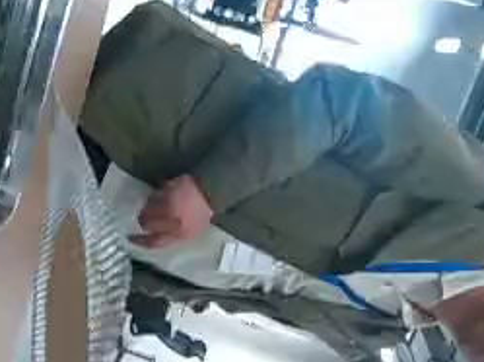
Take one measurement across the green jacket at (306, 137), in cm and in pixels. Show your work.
True span: about 27.1 cm
Edge pixels: (268, 252), (331, 66)
Span in the image = sqrt((331 - 268)^2 + (252 - 66)^2) = 196 px
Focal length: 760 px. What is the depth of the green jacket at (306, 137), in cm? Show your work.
Depth = focal length * true span / span in the image = 760 * 27.1 / 196 = 105.1 cm
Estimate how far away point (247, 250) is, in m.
1.10
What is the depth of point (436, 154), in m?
1.00
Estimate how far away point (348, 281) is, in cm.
113.5
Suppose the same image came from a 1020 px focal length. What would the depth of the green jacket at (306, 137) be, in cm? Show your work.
Depth = focal length * true span / span in the image = 1020 * 27.1 / 196 = 141.0 cm
